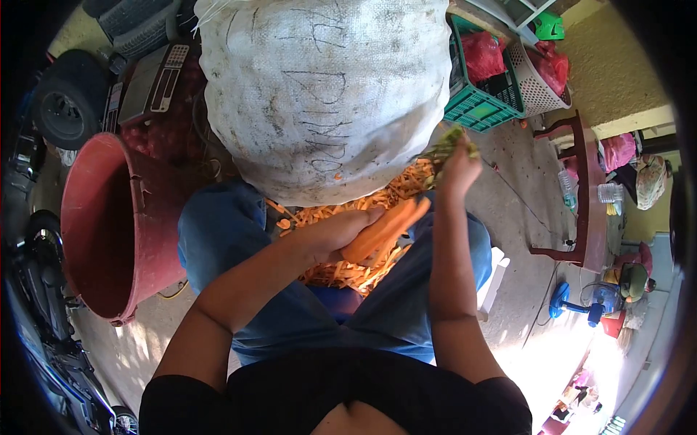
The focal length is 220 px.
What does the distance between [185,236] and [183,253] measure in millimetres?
29

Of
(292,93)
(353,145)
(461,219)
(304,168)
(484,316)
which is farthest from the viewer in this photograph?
(484,316)

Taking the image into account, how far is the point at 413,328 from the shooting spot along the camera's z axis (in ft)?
1.180

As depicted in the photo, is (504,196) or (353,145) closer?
(353,145)

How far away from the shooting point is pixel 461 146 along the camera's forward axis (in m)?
0.302

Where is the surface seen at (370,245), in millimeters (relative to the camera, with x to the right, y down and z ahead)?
(29, 29, 272)

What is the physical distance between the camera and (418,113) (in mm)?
346

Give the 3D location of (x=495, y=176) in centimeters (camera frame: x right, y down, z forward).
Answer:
(74.9, -23.2, 92.9)

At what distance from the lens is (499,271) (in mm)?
937

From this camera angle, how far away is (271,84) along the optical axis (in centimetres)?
23.4

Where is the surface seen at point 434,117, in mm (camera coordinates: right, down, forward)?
(178, -210, 390)

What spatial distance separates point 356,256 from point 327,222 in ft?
0.187

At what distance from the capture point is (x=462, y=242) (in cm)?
31.0

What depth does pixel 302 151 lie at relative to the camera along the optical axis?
343 mm

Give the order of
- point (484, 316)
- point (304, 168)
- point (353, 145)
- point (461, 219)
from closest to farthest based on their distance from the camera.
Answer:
point (461, 219), point (353, 145), point (304, 168), point (484, 316)

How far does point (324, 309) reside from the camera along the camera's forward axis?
1.393ft

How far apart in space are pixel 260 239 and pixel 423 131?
14.94 inches

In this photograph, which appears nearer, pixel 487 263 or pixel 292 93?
pixel 292 93

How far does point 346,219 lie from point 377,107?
174 mm

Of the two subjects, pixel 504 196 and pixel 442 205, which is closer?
pixel 442 205

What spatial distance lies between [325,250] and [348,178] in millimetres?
223

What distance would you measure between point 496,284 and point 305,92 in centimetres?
119.3

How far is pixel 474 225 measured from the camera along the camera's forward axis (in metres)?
0.402
